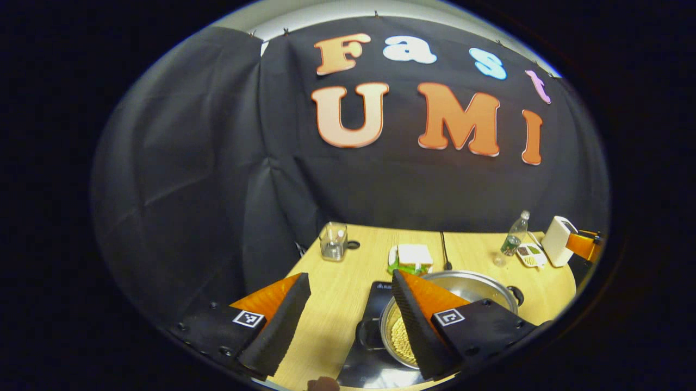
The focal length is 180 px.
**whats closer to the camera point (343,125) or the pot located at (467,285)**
the pot located at (467,285)

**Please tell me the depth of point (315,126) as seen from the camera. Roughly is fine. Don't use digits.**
seventy centimetres

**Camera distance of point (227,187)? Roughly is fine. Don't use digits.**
fifty-six centimetres

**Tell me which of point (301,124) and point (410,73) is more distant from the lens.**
point (301,124)

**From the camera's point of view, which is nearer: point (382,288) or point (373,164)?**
point (382,288)

